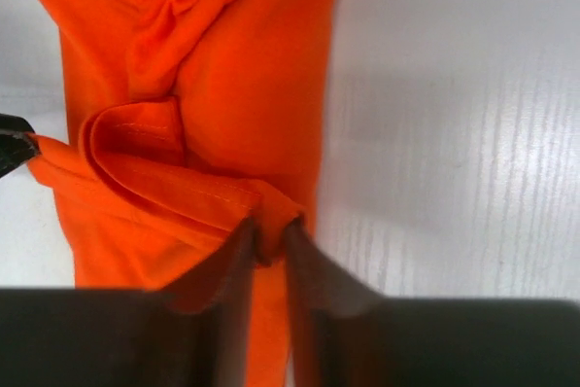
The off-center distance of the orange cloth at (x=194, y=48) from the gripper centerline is 36 mm to the left.
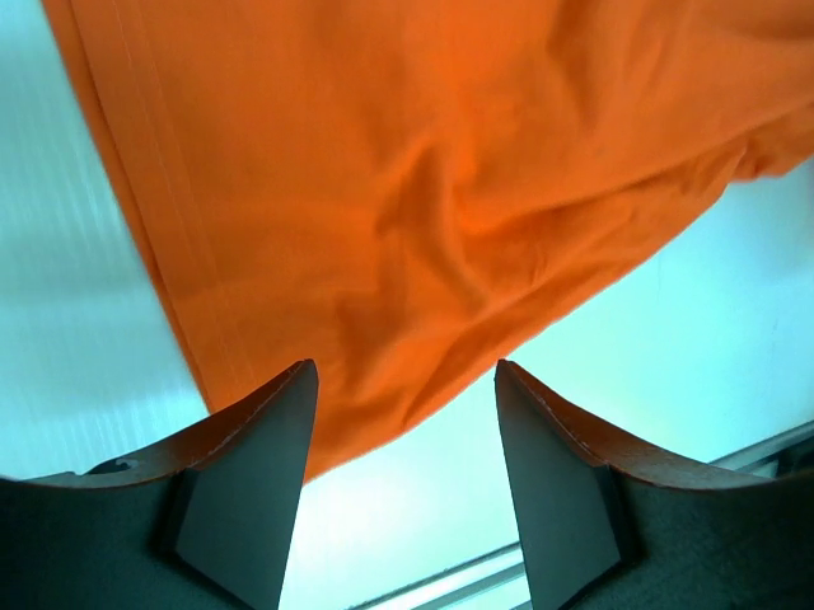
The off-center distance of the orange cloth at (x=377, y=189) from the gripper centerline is 10 mm to the left.
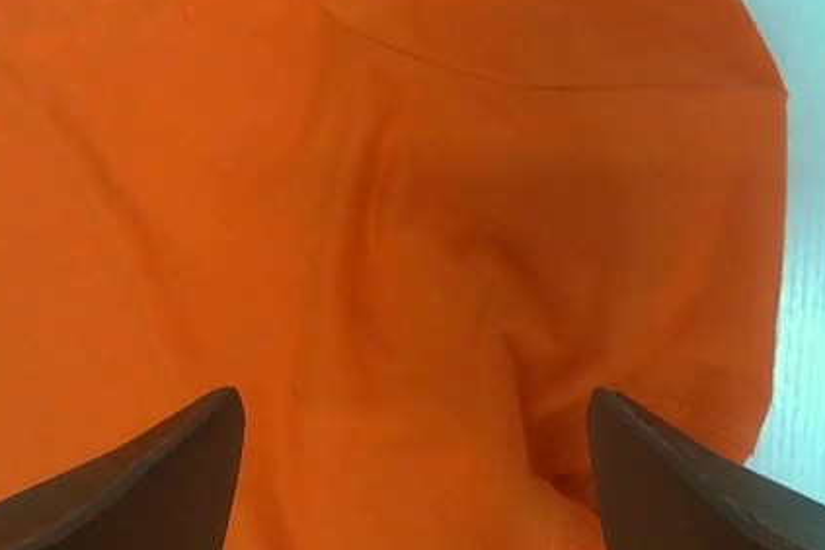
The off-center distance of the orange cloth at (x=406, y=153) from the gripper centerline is 2 mm to the left.
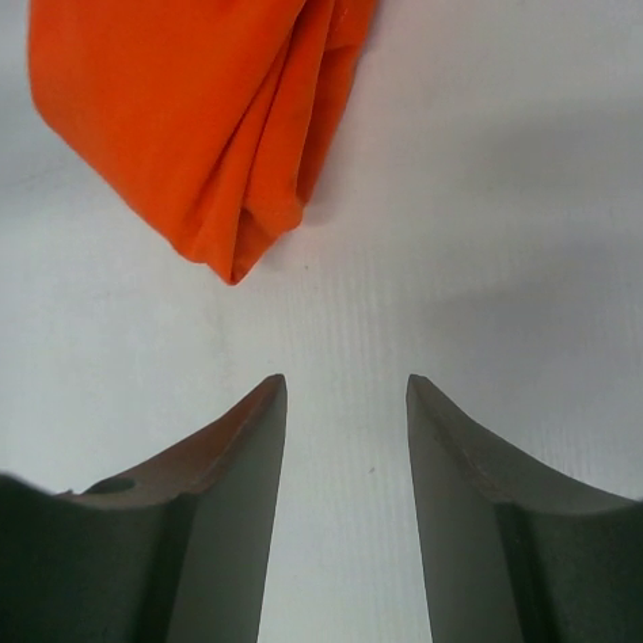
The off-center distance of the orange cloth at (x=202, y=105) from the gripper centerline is 60 mm to the left.
